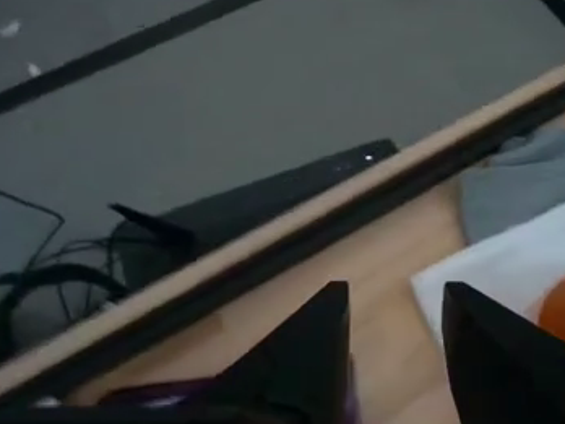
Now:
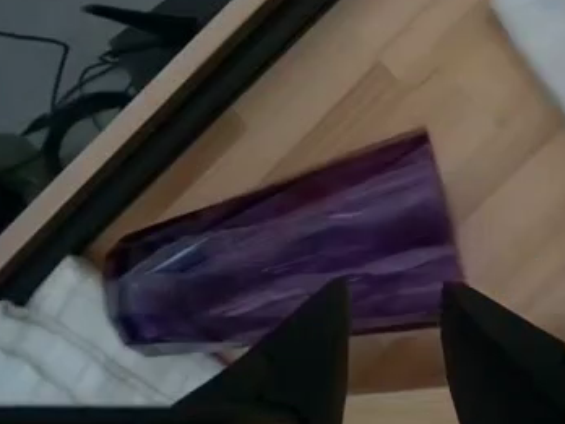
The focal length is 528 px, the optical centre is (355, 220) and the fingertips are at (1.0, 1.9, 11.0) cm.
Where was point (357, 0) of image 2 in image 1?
[324, 262]
